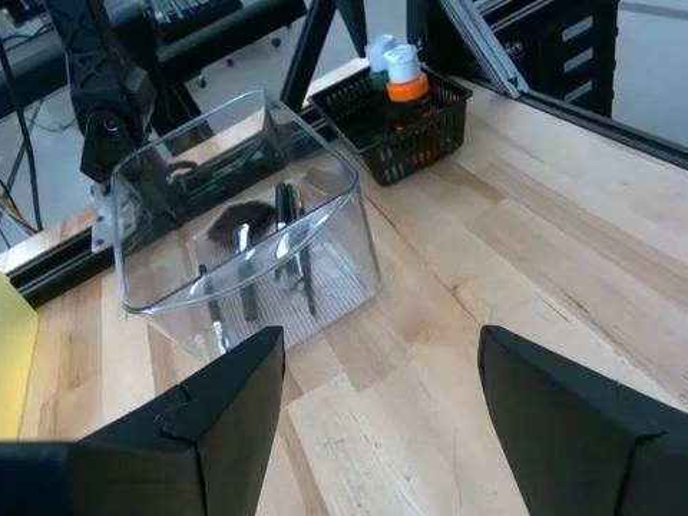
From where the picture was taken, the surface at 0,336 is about 397 mm away.
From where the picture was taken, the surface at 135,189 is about 418 mm away.
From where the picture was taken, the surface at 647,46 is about 1898 mm away.
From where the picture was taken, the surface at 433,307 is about 313 mm away.
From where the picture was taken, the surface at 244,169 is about 492 mm away.
